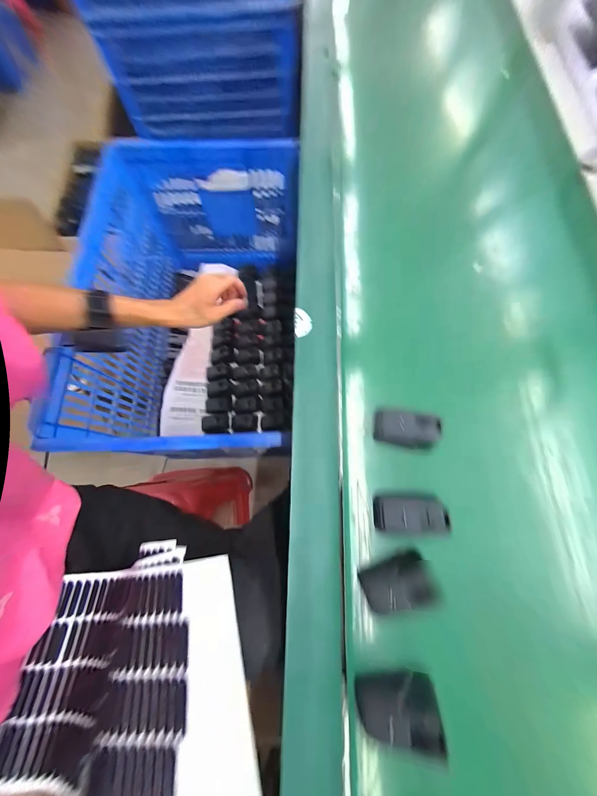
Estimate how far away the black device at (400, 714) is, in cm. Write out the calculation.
Opposite edges: (357, 713), (440, 713)
True size ≈ 6.8 cm
Apparent size = 440 - 357 = 83 px
Focal length ≈ 260 px
Distance = focal length * true size / apparent size = 260 * 6.8 / 83 = 21.3 cm
